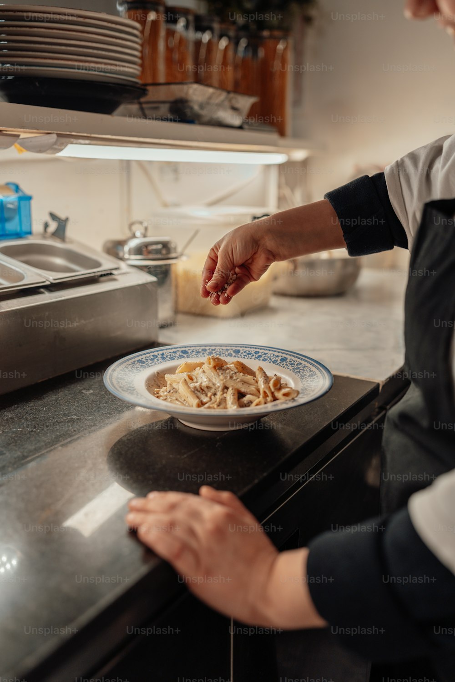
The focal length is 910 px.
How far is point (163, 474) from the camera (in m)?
1.126
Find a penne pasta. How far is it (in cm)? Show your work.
Pixel: (218, 385)
Edge pixels: (146, 384), (297, 391)
Span in the image = √((297 - 146)² + (391 - 384)²) = 151 px
Actual span ≈ 20.6 cm
Distance = focal length · actual span / span in the image = 910 · 20.6 / 151 = 124.1 cm
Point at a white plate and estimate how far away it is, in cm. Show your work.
Pixel: (216, 419)
Edge pixels: (106, 380), (333, 380)
Span in the image = 333 - 106 = 227 px
Actual span ≈ 31.6 cm
Distance = focal length · actual span / span in the image = 910 · 31.6 / 227 = 126.7 cm
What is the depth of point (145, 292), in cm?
156.9
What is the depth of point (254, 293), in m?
1.911
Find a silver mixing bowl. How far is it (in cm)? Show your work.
Pixel: (317, 276)
Edge pixels: (274, 282), (360, 269)
Span in the image = √((360 - 274)² + (282 - 269)²) = 87 px
Actual span ≈ 19.8 cm
Distance = focal length · actual span / span in the image = 910 · 19.8 / 87 = 207.1 cm
